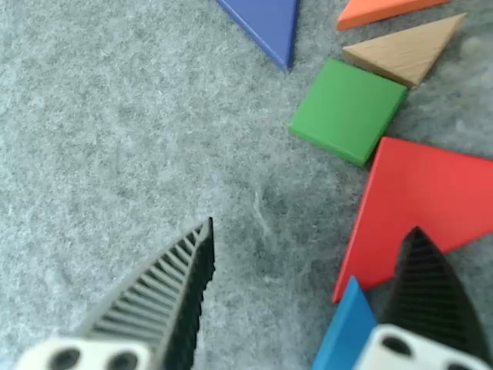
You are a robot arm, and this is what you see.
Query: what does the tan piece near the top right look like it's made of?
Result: it looks like it's made of wood.
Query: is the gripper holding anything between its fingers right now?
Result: no, nothing's gripped
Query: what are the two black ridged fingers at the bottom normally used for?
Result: they're used for gripping and picking things up.
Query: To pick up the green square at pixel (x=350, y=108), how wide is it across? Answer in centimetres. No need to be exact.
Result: ~3 centimetres.
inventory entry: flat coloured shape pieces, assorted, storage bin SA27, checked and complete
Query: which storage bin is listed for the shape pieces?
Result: bin SA27
